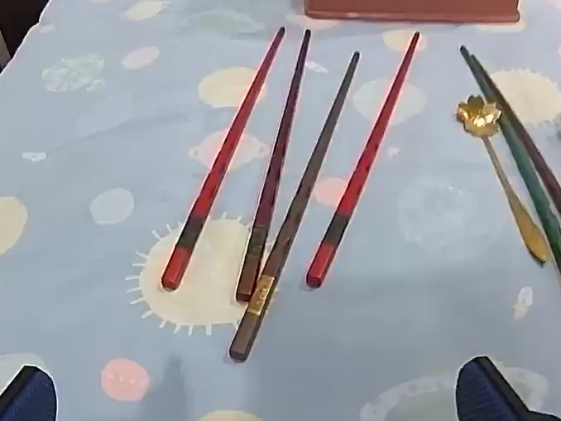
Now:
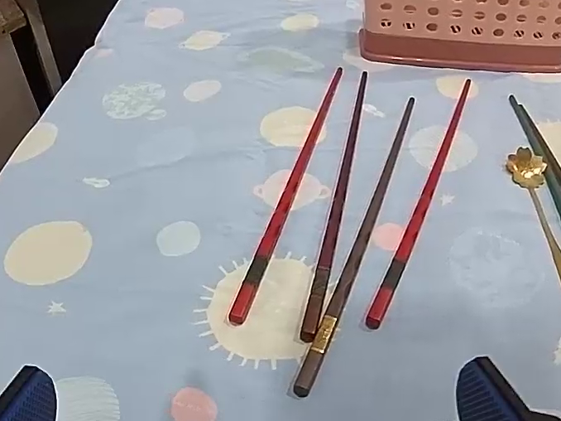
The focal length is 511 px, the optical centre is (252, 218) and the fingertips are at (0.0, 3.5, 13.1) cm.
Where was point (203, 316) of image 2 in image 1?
[135, 283]
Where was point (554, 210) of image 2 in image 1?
[511, 158]
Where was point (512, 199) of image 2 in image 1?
[464, 148]
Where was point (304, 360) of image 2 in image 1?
[239, 322]
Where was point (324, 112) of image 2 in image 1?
[265, 70]
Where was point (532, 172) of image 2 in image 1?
[485, 120]
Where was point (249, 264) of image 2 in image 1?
[183, 227]
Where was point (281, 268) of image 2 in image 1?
[217, 229]
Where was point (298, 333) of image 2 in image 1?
[233, 295]
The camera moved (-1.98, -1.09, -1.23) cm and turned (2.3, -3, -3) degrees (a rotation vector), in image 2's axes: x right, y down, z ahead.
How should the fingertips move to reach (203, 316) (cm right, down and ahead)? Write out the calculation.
Match in image 1: (135, 283)
Lens distortion: small
Corrected for the turn = (135, 283) rotated by (-2.3, 3, 3) degrees = (159, 298)
Disparity in x = 159 - 203 = -44 px
Pixels from centre = 159 - 252 = -93 px
Depth = (focal length × move right - pixels from centre × move ahead) / disparity = (511 × (-1.98) - (-93) × (-1.23)) / (-44) = (-1011.78 - 114.39) / (-44) = -1126.17 / (-44) = 25.6 cm
Right of the camera = (x - centre x) × depth / focal length = (203 - 252) × 25.6 / 511 = -2.5 cm
Down from the camera = (y - centre y) × depth / focal length = (316 - 218) × 25.6 / 511 = 4.9 cm
From the fingertips = (right, down, depth) - fingertips = (-2.5, 4.9, 25.6) - (0.0, 3.5, 13.1) = (-2.5, 1.4, 12.5) cm
Between the fingers? no
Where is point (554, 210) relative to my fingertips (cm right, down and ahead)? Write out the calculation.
Match in image 1: (511, 158)
Lens distortion: too large to triangulate
Depth by eye ≈ 27.2 cm
Right of the camera ≈ 18.4 cm
Down from the camera ≈ -0.5 cm
From the fingertips = (right, down, depth) - fingertips = (18.4, -0.5, 27.2) - (0.0, 3.5, 13.1) = (18.4, -4.0, 14.1) cm
Between the fingers? no
